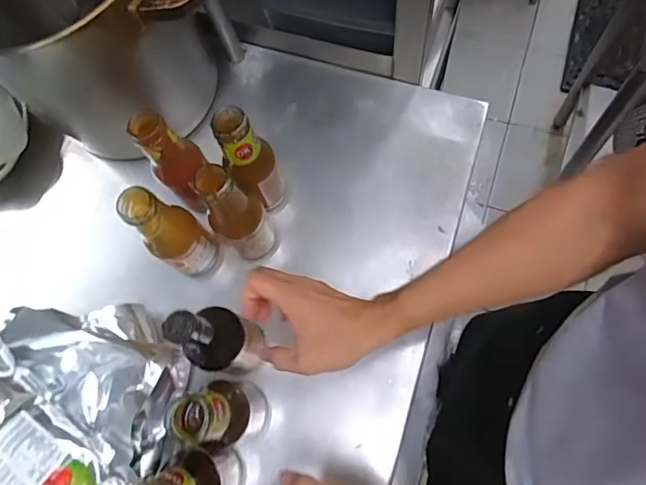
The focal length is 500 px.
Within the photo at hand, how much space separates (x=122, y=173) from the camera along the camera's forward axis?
669mm

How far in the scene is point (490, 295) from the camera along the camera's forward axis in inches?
17.92

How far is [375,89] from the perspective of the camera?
69.4cm

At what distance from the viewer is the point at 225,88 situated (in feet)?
2.342

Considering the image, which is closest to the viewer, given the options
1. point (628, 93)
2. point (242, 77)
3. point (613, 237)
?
point (613, 237)

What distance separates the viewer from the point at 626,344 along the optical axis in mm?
329

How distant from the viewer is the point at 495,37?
1.710 metres

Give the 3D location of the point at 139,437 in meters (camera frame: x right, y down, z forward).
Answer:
(-0.180, 0.188, 0.518)

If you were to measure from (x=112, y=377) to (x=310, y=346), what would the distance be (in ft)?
0.671

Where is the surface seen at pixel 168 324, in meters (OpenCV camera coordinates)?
(-0.121, 0.063, 0.404)

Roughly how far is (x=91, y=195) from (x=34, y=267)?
0.116m

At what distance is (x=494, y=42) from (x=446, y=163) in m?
1.291

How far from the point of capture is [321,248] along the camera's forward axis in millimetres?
636

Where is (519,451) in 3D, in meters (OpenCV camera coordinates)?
(0.155, 0.161, 0.419)

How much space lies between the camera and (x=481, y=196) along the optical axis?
1.597 meters

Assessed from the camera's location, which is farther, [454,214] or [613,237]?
[454,214]

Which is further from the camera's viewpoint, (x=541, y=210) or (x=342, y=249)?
(x=342, y=249)

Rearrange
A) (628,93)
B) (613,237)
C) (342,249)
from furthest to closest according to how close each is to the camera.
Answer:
1. (628,93)
2. (342,249)
3. (613,237)

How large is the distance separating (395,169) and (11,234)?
531 mm

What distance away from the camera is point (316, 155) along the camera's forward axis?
2.216ft

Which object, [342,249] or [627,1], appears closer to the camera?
[342,249]

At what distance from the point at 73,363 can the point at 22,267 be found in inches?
8.12

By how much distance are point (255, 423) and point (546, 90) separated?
162.1 centimetres
